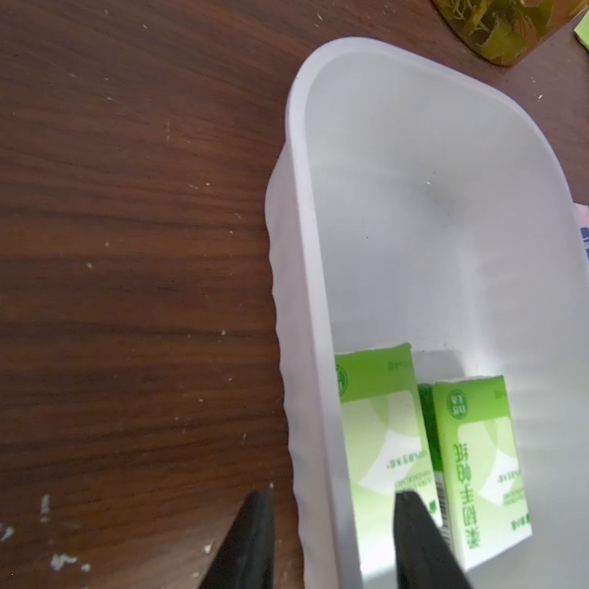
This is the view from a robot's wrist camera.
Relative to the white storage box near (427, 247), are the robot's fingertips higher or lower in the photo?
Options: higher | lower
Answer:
lower
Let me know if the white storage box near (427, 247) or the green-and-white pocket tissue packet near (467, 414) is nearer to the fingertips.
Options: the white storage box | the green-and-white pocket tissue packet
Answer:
the green-and-white pocket tissue packet
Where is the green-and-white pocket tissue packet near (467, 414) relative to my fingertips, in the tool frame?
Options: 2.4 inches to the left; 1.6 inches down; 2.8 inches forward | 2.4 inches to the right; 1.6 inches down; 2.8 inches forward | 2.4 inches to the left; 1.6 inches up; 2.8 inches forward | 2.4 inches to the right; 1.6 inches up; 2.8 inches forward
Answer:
2.4 inches to the right; 1.6 inches down; 2.8 inches forward
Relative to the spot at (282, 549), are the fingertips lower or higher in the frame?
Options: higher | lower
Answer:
higher
